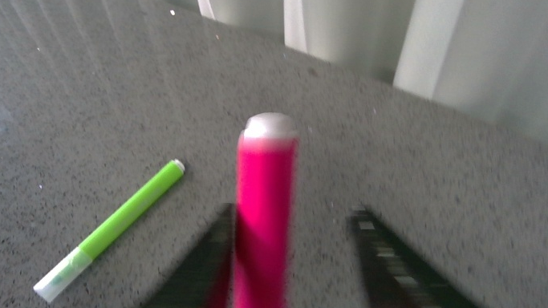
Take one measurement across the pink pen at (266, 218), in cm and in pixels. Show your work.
True size ≈ 1.6 cm
Edges: (237, 216), (288, 220)
Size in pixels = sqrt((288 - 237)^2 + (220 - 216)^2) = 51 px
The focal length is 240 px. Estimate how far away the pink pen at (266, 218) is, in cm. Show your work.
Depth = focal length * true size / size in pixels = 240 * 1.6 / 51 = 7.5 cm
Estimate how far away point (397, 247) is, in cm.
6.2
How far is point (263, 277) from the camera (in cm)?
7.4
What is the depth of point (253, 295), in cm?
7.4
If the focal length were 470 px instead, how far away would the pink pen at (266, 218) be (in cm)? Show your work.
Depth = focal length * true size / size in pixels = 470 * 1.6 / 51 = 14.7 cm
